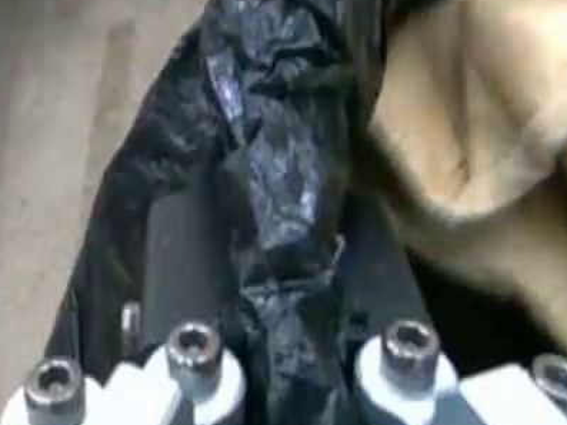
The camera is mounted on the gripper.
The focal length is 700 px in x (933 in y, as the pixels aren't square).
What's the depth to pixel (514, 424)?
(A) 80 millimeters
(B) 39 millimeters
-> A
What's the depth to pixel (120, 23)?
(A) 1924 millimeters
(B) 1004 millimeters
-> B
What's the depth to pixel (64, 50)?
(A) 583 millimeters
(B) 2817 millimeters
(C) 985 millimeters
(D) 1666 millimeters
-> C
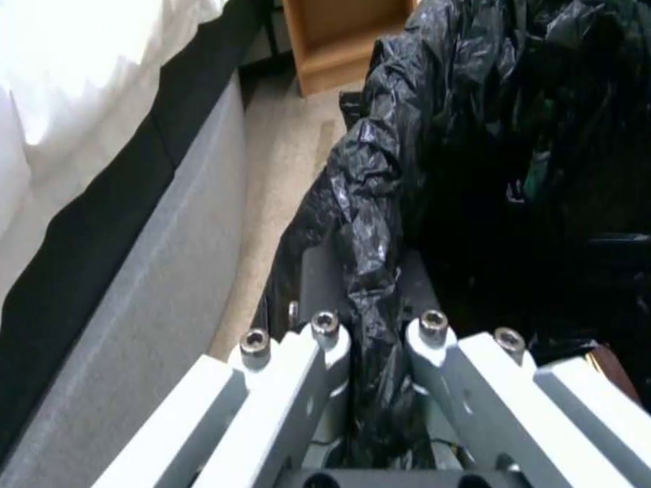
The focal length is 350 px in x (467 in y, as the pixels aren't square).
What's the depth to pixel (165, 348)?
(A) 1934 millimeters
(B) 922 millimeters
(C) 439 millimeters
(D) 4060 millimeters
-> C
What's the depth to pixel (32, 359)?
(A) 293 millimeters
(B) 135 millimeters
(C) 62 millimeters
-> A
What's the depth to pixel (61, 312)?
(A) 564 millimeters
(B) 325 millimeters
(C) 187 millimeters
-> B
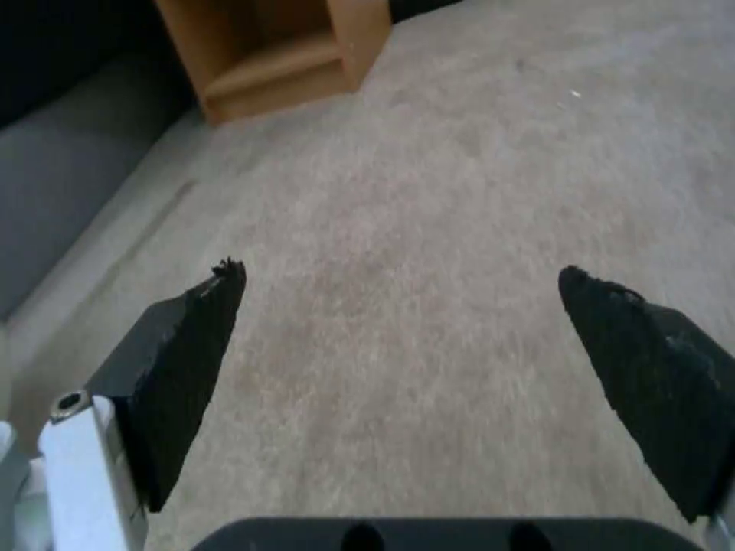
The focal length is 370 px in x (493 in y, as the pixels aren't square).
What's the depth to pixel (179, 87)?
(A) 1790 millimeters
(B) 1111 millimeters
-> B
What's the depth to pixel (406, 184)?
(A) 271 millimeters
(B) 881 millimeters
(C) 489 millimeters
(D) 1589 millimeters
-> C
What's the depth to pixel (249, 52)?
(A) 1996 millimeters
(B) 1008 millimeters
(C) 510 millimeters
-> B
